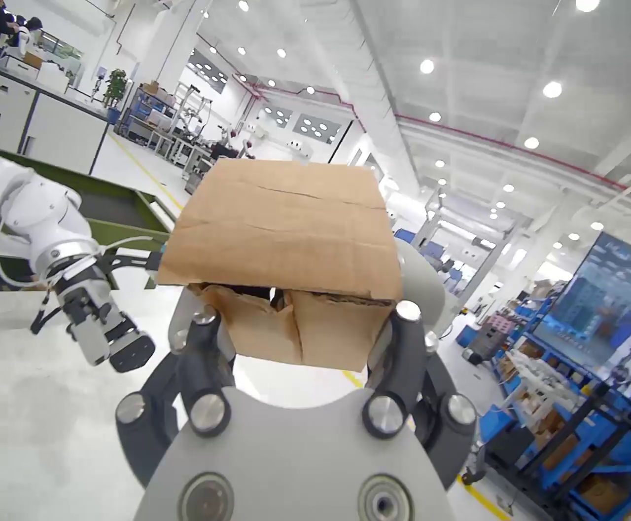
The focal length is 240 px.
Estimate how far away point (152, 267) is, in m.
0.357
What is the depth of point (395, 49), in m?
3.870
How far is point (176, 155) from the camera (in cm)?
505.9
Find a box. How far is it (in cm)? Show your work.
Location: (309, 232)
Opposite edges: (166, 247), (400, 273)
Span in pixels = √((400 − 166)² + (273 − 247)²) = 235 px
Physical span ≈ 8.1 cm
Distance from the camera = focal length × physical span / span in pixels = 240 × 8.1 / 235 = 8.3 cm
